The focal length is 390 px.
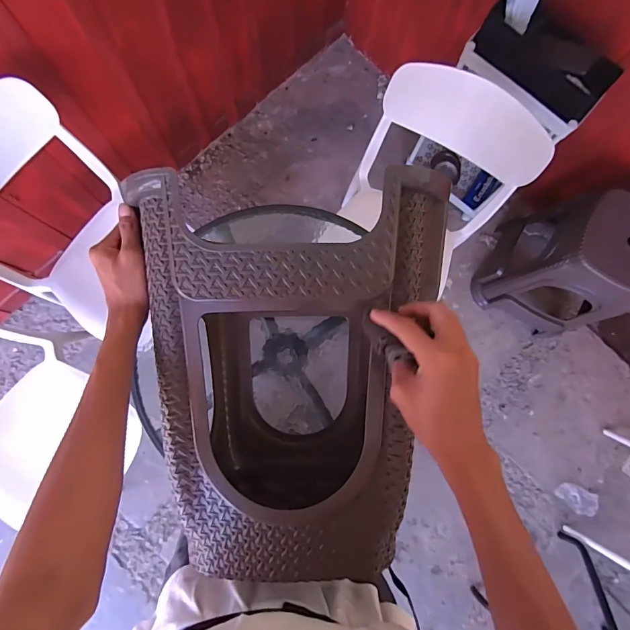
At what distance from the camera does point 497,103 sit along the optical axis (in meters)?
0.847

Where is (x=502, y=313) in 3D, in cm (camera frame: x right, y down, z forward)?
(72.5, -0.6, 150.2)

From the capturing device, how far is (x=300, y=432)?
0.731 m

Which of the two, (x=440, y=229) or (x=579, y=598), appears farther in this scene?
(x=579, y=598)

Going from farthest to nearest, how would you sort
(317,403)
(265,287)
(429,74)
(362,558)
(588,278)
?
(588,278), (429,74), (317,403), (362,558), (265,287)

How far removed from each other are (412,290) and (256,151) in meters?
1.366

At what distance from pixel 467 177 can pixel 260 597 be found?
156.4 cm

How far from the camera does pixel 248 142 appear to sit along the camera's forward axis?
1.588 meters

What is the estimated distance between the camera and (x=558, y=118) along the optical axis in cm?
97.9

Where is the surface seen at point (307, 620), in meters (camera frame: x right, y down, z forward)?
(-0.009, 0.340, 0.433)

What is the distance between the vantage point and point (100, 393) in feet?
1.293

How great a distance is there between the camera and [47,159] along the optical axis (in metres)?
1.081

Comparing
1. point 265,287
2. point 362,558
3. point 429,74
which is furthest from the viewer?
point 429,74

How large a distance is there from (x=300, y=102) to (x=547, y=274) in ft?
3.811

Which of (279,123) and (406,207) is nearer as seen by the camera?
(406,207)

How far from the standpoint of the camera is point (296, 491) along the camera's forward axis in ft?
2.304

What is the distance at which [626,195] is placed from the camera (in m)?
1.037

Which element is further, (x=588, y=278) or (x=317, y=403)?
(x=588, y=278)

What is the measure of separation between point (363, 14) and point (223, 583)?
72.61 inches

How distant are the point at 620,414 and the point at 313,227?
1565 millimetres

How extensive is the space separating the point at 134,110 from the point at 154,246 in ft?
3.193

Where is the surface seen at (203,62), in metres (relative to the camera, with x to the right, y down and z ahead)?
(-0.348, -0.790, 1.219)

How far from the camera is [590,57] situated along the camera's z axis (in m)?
0.931
